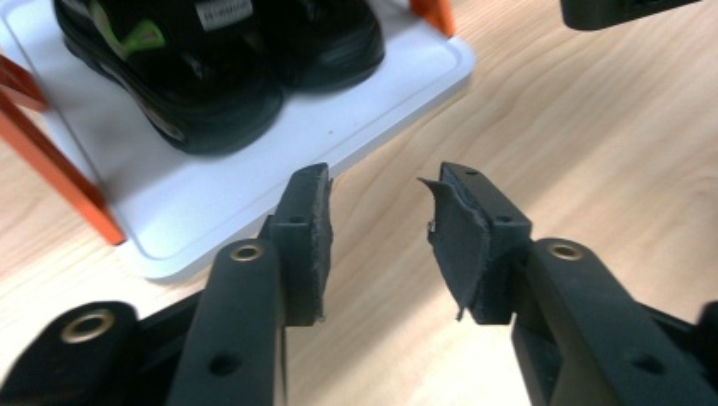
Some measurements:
How distant is the spot at (393, 171) from the shoes at (195, 76)? Use centimeters.
=> approx. 11.9 cm
Where along the depth axis is the spot at (556, 208), counting from the camera? Use centimeters.
=> approx. 20.7 cm
Check whether the distance from the camera to the shoes at (195, 76) is below 12 cm. Return a boolean.
=> false
Which of these is closer to the viewer: the spot at (452, 181) or the spot at (292, 166)?
=> the spot at (452, 181)
Is the distance from the camera to the spot at (661, 175) greater than the distance to the spot at (60, 156)? Return a boolean.
=> true
Give me the range from the camera to the spot at (698, 122). Use centimeters.
=> approx. 23.6 cm
Estimate, in the real 3D scene, the distance from the spot at (556, 208) to the spot at (452, 181). Use centimeters.
=> approx. 13.4 cm
The spot at (393, 171) — depth? Use centimeters.
=> approx. 21.6 cm
